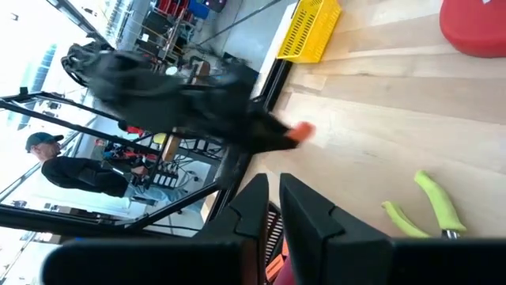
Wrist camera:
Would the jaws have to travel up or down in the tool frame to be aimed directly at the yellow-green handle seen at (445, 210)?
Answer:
It's down in the gripper's frame.
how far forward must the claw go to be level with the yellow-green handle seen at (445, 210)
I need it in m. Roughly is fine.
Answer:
That'd be 0.12 meters.
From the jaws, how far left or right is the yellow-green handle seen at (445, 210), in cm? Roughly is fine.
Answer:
Approximately 18 centimeters to the right.
